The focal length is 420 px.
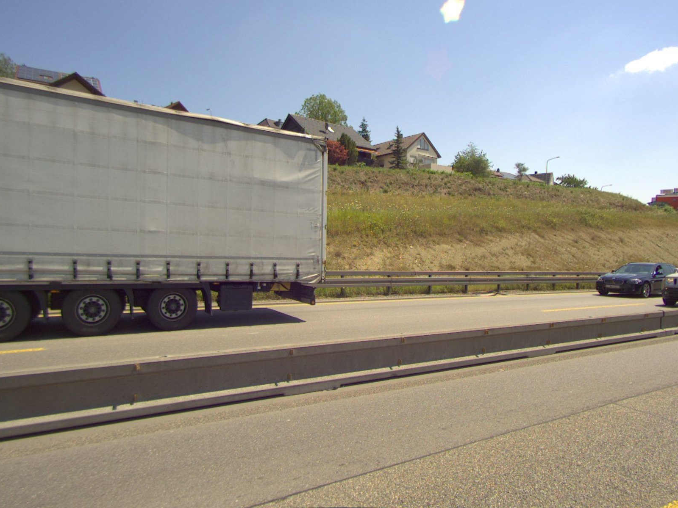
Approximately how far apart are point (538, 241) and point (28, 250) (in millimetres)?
30382

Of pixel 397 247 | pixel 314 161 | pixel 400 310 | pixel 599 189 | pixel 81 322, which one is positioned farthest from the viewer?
pixel 599 189

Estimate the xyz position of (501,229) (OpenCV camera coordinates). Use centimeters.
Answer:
(1159, -168, 2955)

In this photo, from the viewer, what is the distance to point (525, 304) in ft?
42.1

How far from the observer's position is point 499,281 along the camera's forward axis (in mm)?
18801

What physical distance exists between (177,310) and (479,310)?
7.72m

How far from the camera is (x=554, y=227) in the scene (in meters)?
33.9

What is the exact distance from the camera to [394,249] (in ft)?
72.6

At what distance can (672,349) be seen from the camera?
6802mm

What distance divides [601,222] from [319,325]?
136ft

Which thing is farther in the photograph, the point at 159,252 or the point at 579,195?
the point at 579,195

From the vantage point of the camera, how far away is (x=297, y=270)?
9.16m

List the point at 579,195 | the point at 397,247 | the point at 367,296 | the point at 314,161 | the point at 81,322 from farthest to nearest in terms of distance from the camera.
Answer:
the point at 579,195 → the point at 397,247 → the point at 367,296 → the point at 314,161 → the point at 81,322

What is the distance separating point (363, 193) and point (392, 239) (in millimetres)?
17233

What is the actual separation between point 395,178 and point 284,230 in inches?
1497

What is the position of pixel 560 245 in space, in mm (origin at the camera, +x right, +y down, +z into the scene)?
(16485, -633, 30872)

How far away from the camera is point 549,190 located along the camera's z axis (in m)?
57.3

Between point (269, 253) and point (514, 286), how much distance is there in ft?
44.8

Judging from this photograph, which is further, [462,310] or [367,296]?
[367,296]

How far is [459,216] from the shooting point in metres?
28.4

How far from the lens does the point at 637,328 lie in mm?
8115

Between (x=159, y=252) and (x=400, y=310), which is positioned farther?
(x=400, y=310)

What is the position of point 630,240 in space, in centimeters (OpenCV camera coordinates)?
(2702, -117, 3830)
